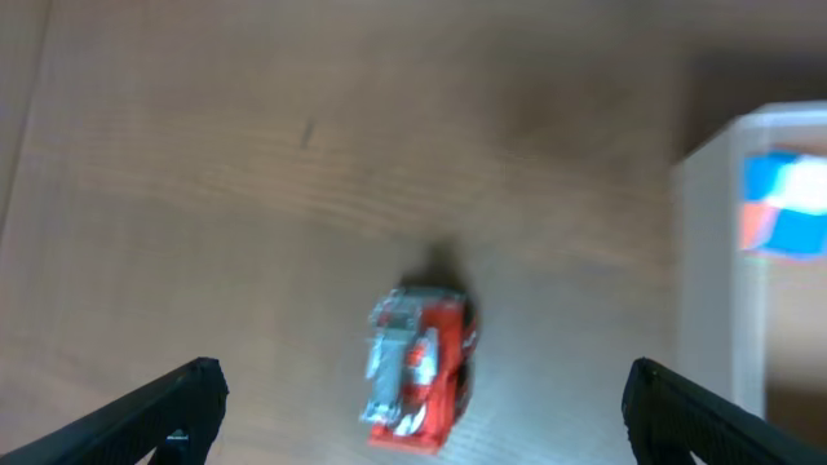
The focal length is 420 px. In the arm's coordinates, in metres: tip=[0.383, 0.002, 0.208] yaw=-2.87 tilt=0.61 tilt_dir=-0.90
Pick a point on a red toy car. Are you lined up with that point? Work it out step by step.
Red toy car: at (406, 412)
Where the gripper would land if lowered vertically: (493, 309)
Gap right in the image: about -0.044 m
Gap up in the image: about -0.055 m
Image right, in the arm's axes = (cos(yaw), sin(yaw)) = (cos(-2.87), sin(-2.87)) = (-0.963, -0.268)
Image up, in the arm's axes = (-sin(yaw), cos(yaw)) = (0.268, -0.963)
Move = gap right * image right + gap up * image up = -0.044 * (-0.963, -0.268) + (-0.055) * (0.268, -0.963) = (0.028, 0.065) m
Goal = tip + move = (0.383, 0.002) + (0.028, 0.065) = (0.411, 0.067) m
Length of the move = sqrt(0.028^2 + 0.065^2) = 0.071 m
Lined up (within 0.02 m)? 0.071 >= 0.02, so no
